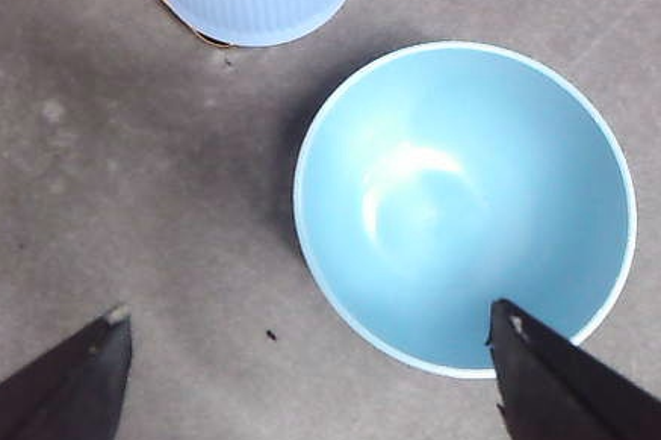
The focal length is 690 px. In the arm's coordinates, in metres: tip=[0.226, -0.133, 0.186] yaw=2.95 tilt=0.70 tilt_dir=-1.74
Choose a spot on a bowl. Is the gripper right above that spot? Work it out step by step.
Bowl: pixel (463, 180)
Spot straight below the gripper: (324, 371)
Offset right in the image ≈ 0.062 m
Offset up in the image ≈ 0.079 m
Image right, in the arm's axes = (cos(yaw), sin(yaw)) = (cos(2.95), sin(2.95)) = (-0.982, 0.190)
Image up, in the arm's axes = (-sin(yaw), cos(yaw)) = (-0.190, -0.982)
Move = offset right × image right + offset up × image up = 0.062 × (-0.982, 0.190) + 0.079 × (-0.190, -0.982) = (-0.076, -0.066) m
Goal = tip + move = (0.226, -0.133) + (-0.076, -0.066) = (0.150, -0.199) m
Distance to move = √((-0.076)² + (-0.066)²) = 0.101 m
Lined up (within 0.02 m)? 0.101 ≥ 0.02, so no
